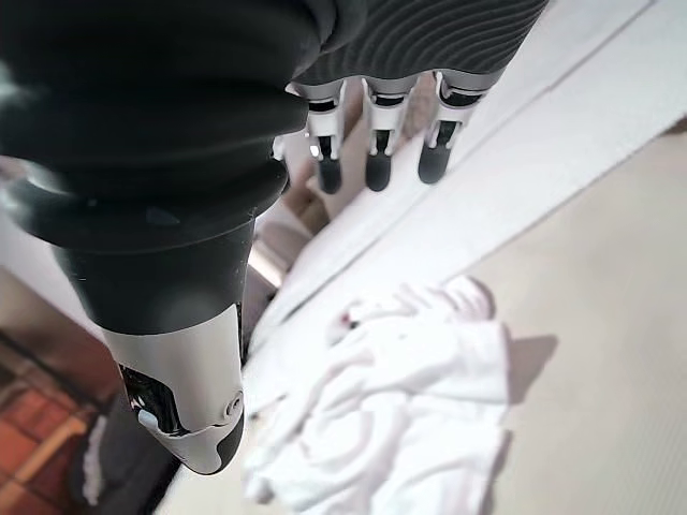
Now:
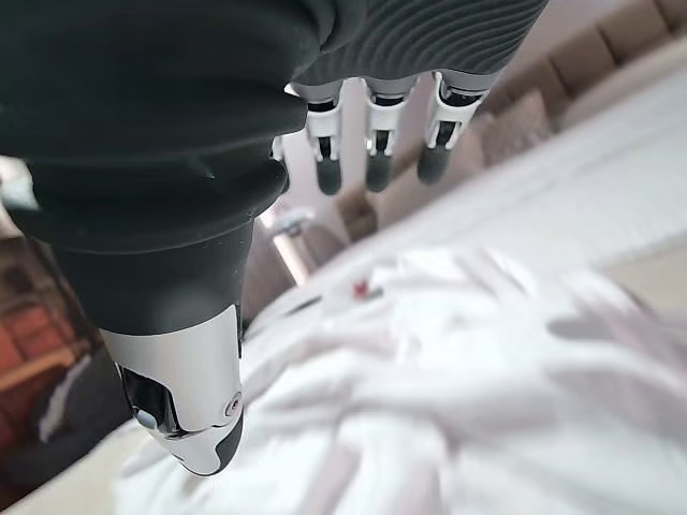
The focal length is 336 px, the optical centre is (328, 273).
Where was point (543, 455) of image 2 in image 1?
[441, 396]
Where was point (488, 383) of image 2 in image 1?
[417, 366]
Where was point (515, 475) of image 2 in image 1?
[433, 408]
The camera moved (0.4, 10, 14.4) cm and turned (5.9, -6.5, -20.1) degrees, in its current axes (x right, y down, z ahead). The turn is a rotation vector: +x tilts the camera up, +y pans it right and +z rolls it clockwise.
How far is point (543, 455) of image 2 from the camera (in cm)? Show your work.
Match in image 1: (441, 396)
Lens distortion: small
Corrected for the turn = (441, 396) rotated by (-5.9, 6.5, 20.1) degrees = (430, 484)
Shift in x = 430 − 543 = -113 px
Pixels from centre = 430 − 328 = 102 px
Depth = (focal length × move right − pixels from centre × move ahead) ÷ shift = (336 × 0.4 − 102 × 14.4) ÷ (-113) = (134.4 − 1468.8) ÷ (-113) = -1334.4 ÷ (-113) = 11.8 cm
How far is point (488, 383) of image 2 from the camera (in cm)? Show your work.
Match in image 1: (417, 366)
Lens distortion: small
Corrected for the turn = (417, 366) rotated by (-5.9, 6.5, 20.1) degrees = (416, 442)
Shift in x = 416 − 488 = -72 px
Pixels from centre = 416 − 328 = 88 px
Depth = (focal length × move right − pixels from centre × move ahead) ÷ shift = (336 × 0.4 − 88 × 14.4) ÷ (-72) = (134.4 − 1267.2) ÷ (-72) = -1132.8 ÷ (-72) = 15.7 cm
